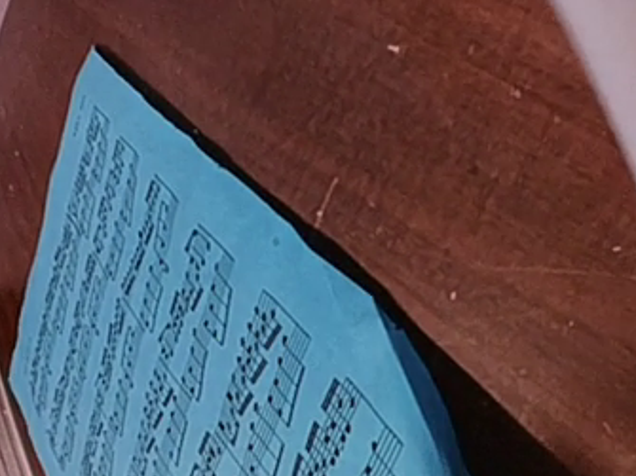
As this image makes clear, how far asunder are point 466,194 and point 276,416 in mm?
80

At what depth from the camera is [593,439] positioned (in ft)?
0.339

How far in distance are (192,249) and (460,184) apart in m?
0.104

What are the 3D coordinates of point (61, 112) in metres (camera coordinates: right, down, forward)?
(-0.142, -0.065, 0.331)

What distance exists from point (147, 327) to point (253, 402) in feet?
0.227

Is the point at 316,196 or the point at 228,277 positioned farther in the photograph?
the point at 228,277

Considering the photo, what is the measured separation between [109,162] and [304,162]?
13.1cm

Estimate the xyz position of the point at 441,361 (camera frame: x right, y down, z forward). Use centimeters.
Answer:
(2.5, 2.6, 13.0)

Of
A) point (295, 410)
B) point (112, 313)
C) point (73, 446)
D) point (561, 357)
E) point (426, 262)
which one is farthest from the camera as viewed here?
point (73, 446)

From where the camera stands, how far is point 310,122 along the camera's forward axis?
6.66 inches

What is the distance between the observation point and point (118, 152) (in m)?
0.258

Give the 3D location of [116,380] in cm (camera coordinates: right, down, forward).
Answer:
(-8.0, 5.6, 24.4)

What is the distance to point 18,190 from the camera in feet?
1.258

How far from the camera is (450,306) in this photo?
0.130m

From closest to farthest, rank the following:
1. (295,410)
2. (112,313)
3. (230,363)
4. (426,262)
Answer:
(426,262) → (295,410) → (230,363) → (112,313)

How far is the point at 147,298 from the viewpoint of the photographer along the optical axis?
0.752 ft

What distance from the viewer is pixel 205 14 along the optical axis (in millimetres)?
220

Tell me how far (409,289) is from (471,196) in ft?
0.082

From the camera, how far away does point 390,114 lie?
147 millimetres

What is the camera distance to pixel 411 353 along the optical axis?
0.134 metres

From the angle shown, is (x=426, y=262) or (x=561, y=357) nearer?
(x=561, y=357)

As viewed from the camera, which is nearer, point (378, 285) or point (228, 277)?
point (378, 285)

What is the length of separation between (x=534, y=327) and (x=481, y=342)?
0.012 meters
